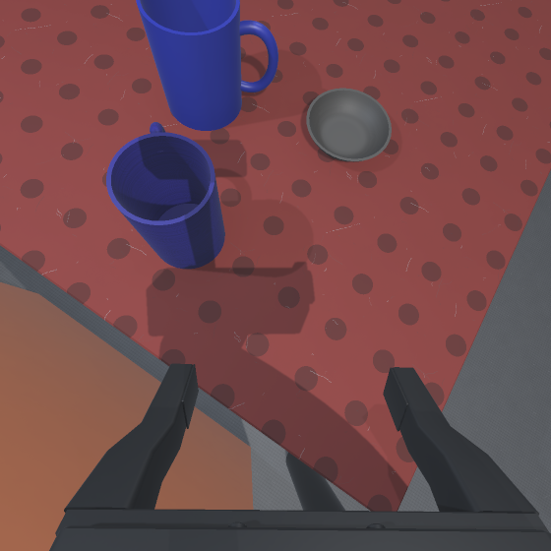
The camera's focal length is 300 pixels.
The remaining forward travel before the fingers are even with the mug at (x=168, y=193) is 0.191 m.
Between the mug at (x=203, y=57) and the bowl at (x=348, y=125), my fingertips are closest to the mug.
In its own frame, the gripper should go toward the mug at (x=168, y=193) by 0.106 m left and 0.035 m up.
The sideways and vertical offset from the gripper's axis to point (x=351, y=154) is 0.079 m right and 0.059 m up.
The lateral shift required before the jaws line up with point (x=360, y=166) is 0.090 m right.
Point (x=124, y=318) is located 0.207 m from the end effector's fingertips.
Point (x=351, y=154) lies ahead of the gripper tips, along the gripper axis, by 0.270 m.
